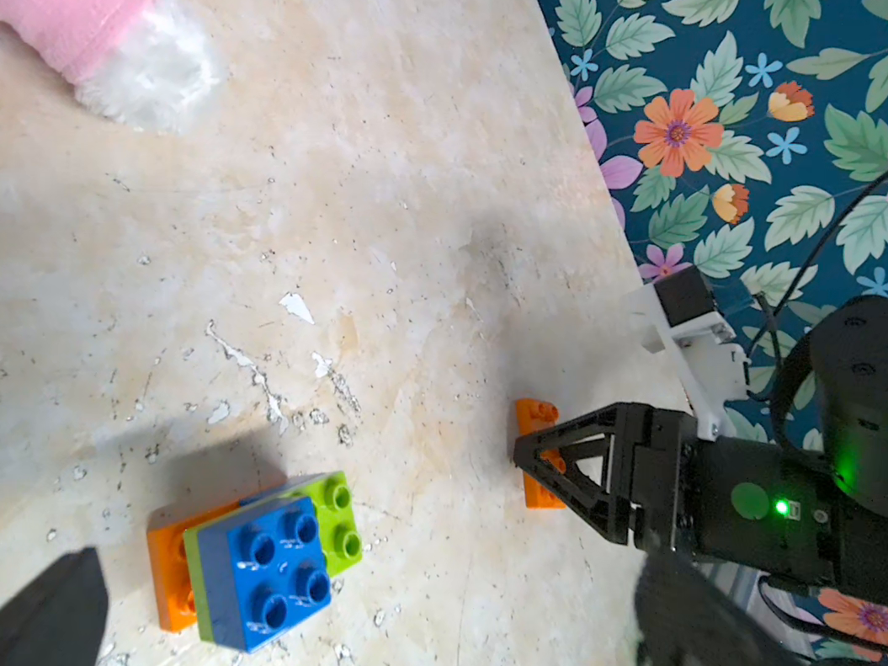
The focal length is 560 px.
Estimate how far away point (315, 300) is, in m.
0.289
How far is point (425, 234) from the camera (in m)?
0.371
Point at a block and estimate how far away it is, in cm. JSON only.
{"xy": [258, 567], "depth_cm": 16.4}
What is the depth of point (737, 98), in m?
0.609
